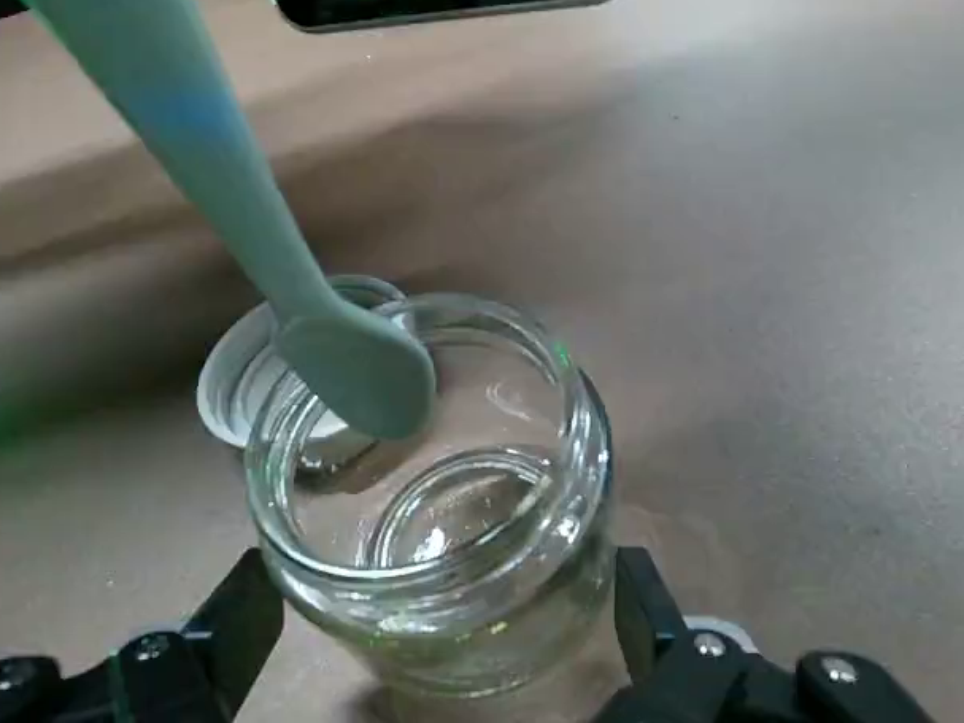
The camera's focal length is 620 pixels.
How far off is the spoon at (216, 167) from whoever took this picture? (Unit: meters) Its depth is about 0.114 m.
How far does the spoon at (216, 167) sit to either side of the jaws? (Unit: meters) Best guess: 0.041 m to the left.
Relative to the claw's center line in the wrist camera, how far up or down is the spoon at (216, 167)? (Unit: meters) Shift 0.092 m up to line up.
